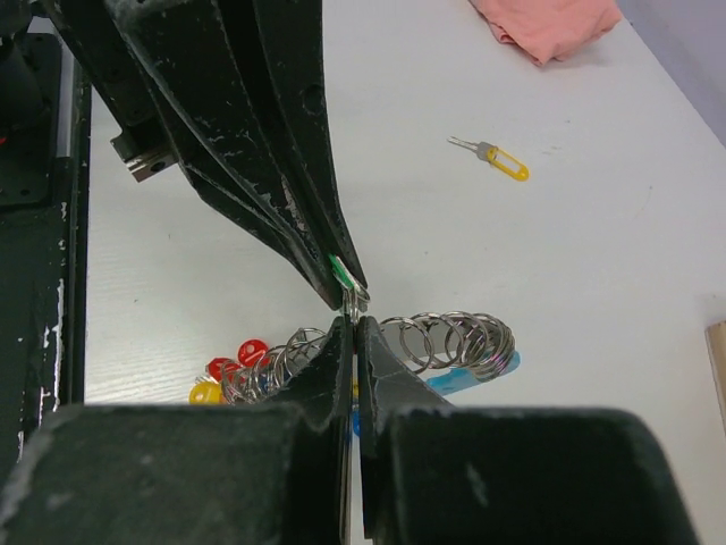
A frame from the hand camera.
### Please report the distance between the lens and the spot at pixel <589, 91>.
approx. 53.7 centimetres

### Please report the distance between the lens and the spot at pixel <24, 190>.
approx. 33.9 centimetres

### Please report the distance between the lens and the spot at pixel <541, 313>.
approx. 37.7 centimetres

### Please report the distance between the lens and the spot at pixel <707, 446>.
approx. 34.6 centimetres

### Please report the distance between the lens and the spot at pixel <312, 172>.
approx. 14.4 centimetres

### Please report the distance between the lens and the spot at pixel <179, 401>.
approx. 29.6 centimetres

